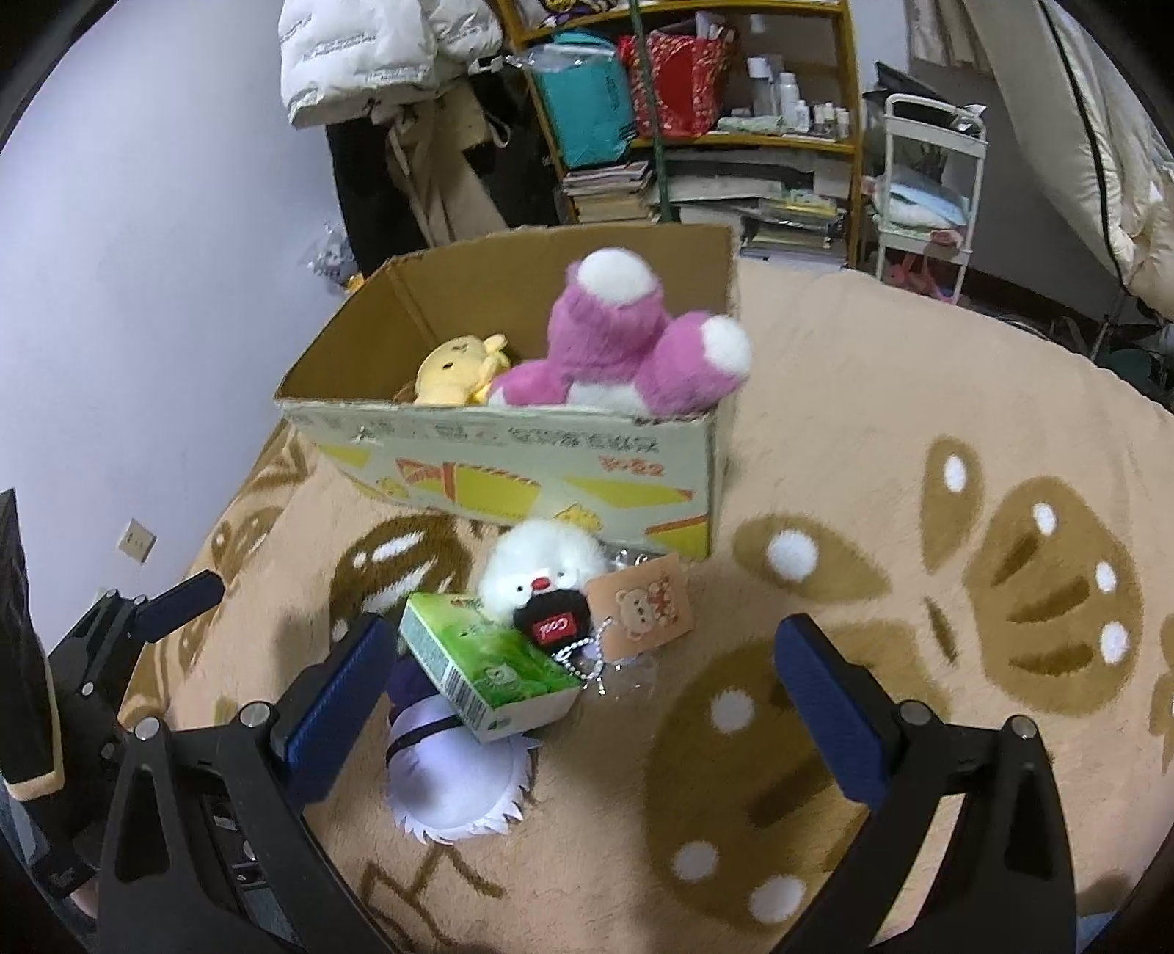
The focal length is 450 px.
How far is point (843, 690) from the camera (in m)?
0.072
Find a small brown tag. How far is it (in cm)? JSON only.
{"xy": [646, 601], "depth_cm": 20.5}
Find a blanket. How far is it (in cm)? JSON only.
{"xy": [939, 485], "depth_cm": 21.0}
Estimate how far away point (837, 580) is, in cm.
20.3
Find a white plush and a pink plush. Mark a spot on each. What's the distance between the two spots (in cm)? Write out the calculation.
White plush: at (552, 551), depth ~ 20.5 cm
Pink plush: at (617, 352), depth ~ 12.9 cm
Gap in the image plane ~ 7.3 cm
Depth gap = 20.5 - 12.9 = 7.6 cm
Total distance = sqrt(gap in the image plane**2 + depth gap**2) = sqrt(7.3**2 + 7.6**2) = 10.5 cm
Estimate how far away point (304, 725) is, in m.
0.063
